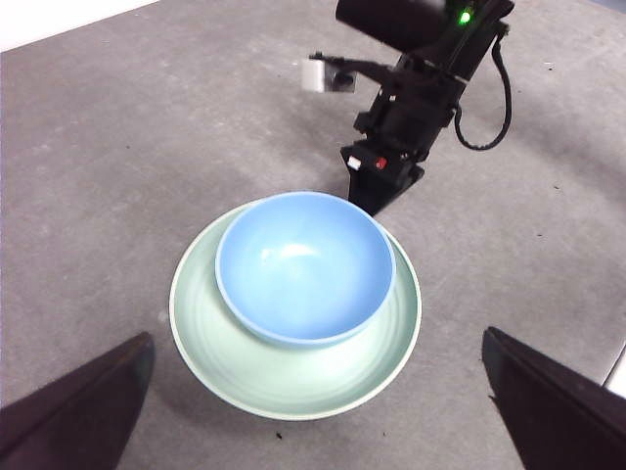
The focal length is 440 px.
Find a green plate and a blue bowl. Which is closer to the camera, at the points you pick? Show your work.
Green plate: at (294, 387), depth ≈ 30.7 cm
Blue bowl: at (304, 265), depth ≈ 38.1 cm
Comparison: 30.7 < 38.1
Closer to the camera: green plate
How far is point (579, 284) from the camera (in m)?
0.413
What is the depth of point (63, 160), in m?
0.479
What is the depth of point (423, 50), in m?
0.324
